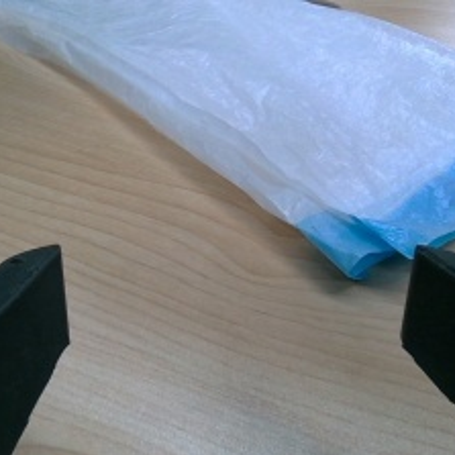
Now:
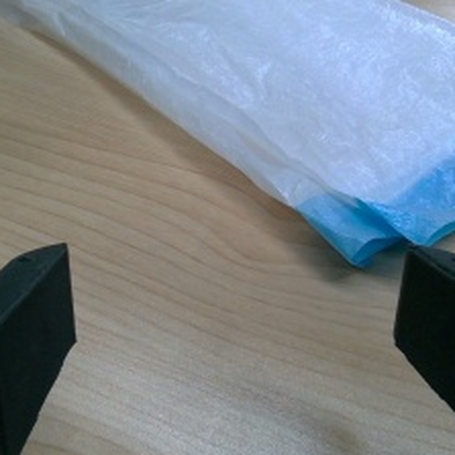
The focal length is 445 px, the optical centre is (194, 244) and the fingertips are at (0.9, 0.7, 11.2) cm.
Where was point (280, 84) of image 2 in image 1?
[278, 107]
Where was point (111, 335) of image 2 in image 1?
[126, 349]
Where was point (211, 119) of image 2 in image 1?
[215, 142]
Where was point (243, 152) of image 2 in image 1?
[245, 173]
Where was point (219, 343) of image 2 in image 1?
[227, 354]
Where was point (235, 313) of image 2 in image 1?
[242, 325]
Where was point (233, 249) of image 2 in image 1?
[237, 265]
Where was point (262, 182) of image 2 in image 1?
[263, 201]
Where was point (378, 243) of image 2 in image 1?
[373, 257]
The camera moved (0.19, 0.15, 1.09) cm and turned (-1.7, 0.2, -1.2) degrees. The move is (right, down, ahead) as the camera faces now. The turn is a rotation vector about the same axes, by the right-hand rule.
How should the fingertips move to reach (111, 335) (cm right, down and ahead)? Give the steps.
Same point in image 1: (126, 349)
Lens distortion: small
With the camera's turn undone = (126, 349) rotated by (1.7, -0.2, 1.2) degrees = (123, 334)
Parallax in x = 123 - 111 = 12 px
Pixels from centre = 123 - 194 = -71 px
Depth = (focal length × move right - pixels from centre × move ahead) / parallax = (445 × 0.19 - (-71) × 1.09) / 12 = (84.55 - (-77.39)) / 12 = 161.94 / 12 = 13.5 cm
Right of the camera = (x - centre x) × depth / focal length = (111 - 194) × 13.5 / 445 = -2.5 cm
Down from the camera = (y - centre y) × depth / focal length = (335 - 244) × 13.5 / 445 = 2.8 cm
From the fingertips = (right, down, depth) - fingertips = (-2.5, 2.8, 13.5) - (0.9, 0.7, 11.2) = (-3.4, 2.1, 2.3) cm
Between the fingers? no
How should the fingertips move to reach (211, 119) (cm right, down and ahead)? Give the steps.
Same point in image 1: (215, 142)
Lens distortion: small
With the camera's turn undone = (215, 142) rotated by (1.7, -0.2, 1.2) degrees = (216, 128)
Parallax in y = 128 - 119 = 9 px, too small to triangulate
Depth ≈ 21.7 cm
Right of the camera = (x - centre x) × depth / focal length = (211 - 194) × 21.7 / 445 = 0.8 cm
Down from the camera = (y - centre y) × depth / focal length = (119 - 244) × 21.7 / 445 = -6.1 cm
From the fingertips = (right, down, depth) - fingertips = (0.8, -6.1, 21.7) - (0.9, 0.7, 11.2) = (-0.1, -6.8, 10.5) cm
Between the fingers? no
